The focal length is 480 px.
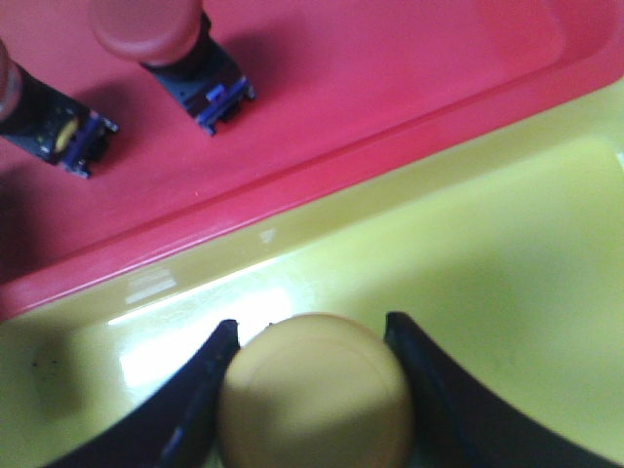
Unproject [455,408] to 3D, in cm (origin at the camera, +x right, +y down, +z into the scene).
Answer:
(2.2, 2.9, 7.5)

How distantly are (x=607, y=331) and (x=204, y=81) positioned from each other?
0.200 m

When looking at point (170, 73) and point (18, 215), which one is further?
point (18, 215)

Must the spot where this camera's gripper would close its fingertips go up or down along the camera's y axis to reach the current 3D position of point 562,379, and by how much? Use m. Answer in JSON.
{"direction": "down", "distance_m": 0.034}

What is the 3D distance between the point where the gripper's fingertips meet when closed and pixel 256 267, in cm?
10.9

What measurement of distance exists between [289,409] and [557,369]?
0.161 metres

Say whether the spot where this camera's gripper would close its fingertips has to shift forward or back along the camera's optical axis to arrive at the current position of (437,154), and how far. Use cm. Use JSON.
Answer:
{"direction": "forward", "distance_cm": 7.4}

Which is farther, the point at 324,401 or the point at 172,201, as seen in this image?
the point at 172,201

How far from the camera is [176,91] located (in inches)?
7.83

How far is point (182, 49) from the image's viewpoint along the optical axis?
17.1 centimetres

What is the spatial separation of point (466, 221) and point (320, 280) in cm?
7.2

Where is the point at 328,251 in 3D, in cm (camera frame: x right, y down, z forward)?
(0.6, 1.3, 22.0)

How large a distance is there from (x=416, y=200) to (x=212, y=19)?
14.0 cm

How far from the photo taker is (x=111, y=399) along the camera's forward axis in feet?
0.716

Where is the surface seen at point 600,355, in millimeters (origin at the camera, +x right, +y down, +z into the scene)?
(120, 55, 203)

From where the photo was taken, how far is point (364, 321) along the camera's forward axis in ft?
0.703

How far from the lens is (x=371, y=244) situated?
0.219m

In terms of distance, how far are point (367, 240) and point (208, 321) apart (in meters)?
0.082

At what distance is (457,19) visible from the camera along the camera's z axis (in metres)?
0.235

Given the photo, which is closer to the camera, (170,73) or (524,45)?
(170,73)

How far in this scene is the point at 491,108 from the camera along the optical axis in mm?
191

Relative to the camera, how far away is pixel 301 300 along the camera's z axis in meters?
0.218

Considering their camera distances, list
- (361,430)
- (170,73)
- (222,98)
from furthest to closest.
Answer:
(222,98), (170,73), (361,430)

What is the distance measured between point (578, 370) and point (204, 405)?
0.181 m

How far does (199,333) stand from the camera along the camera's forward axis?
0.721 feet

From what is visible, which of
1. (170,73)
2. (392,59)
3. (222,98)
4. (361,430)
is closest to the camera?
(361,430)

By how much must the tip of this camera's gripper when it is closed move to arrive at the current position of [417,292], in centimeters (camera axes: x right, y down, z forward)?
(4.5, -0.1, 9.7)
